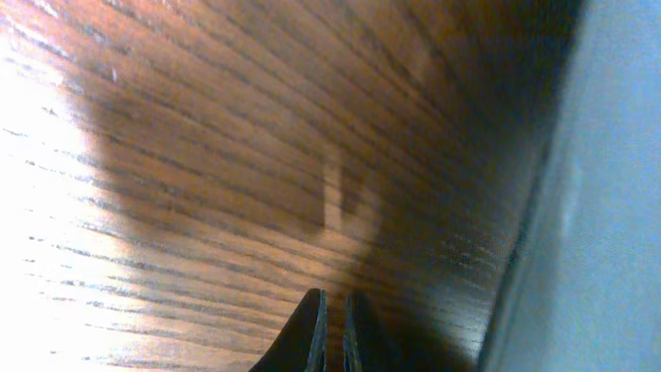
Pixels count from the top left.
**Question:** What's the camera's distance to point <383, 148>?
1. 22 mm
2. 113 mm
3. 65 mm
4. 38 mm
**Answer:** 2

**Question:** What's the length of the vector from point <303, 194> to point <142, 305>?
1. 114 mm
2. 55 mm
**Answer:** 2

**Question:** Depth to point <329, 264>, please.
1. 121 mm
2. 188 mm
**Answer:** 1

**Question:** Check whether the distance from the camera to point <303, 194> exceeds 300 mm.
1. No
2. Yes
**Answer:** 1

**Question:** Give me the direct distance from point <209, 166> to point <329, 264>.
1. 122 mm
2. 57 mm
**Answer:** 2

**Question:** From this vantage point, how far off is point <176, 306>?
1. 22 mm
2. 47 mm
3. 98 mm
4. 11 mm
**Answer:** 3

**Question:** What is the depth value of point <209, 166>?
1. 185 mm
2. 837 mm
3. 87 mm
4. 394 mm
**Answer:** 3

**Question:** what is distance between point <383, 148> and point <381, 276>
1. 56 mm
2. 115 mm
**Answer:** 1

